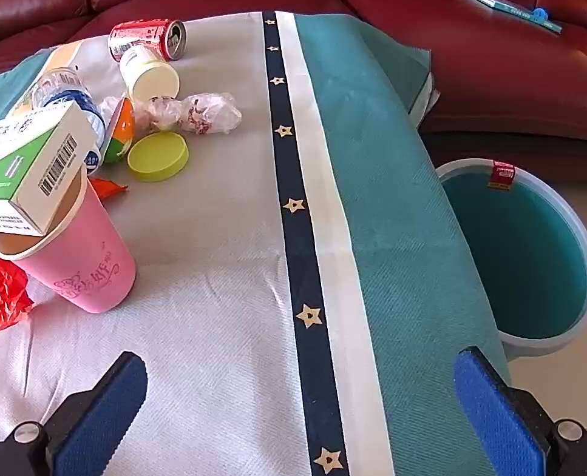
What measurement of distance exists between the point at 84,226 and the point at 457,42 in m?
0.724

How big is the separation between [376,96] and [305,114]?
0.082 m

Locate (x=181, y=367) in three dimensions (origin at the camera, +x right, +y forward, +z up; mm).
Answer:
(-68, 208, -78)

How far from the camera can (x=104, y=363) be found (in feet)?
0.682

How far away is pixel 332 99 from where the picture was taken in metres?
0.361

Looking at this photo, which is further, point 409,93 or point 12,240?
point 409,93

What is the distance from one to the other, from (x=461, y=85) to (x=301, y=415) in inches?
23.50

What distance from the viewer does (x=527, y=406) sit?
0.072 m

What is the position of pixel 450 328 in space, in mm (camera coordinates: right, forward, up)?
(102, 222, -59)

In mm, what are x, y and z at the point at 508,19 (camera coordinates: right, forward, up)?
(549, 721, 568)

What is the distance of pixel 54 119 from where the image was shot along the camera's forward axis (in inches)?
6.43

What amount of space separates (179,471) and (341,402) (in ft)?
0.332

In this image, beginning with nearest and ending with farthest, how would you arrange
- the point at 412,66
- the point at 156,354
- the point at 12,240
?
the point at 12,240, the point at 156,354, the point at 412,66

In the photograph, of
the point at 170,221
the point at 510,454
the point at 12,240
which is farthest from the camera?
the point at 170,221

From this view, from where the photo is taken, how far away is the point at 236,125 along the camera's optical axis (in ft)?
1.062

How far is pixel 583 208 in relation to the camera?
913 millimetres

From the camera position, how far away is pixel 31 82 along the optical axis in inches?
17.03

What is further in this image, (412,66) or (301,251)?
(412,66)

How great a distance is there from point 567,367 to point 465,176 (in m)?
0.613

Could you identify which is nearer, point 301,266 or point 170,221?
point 301,266

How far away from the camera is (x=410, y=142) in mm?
320

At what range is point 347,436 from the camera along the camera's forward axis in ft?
0.610

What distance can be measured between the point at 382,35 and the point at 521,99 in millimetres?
299
